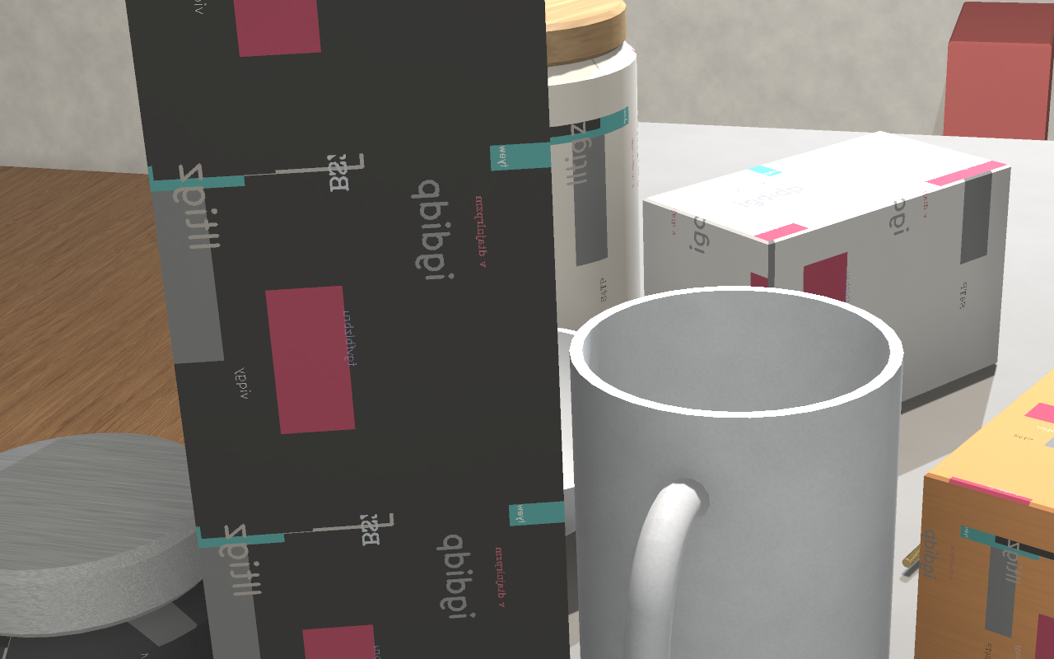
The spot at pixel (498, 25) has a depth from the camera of 0.23m.
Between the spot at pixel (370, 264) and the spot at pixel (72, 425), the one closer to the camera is the spot at pixel (370, 264).
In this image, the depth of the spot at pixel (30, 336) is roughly 2.83m.
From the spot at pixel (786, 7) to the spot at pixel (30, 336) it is 1.47m.
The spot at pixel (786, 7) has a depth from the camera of 3.11m.
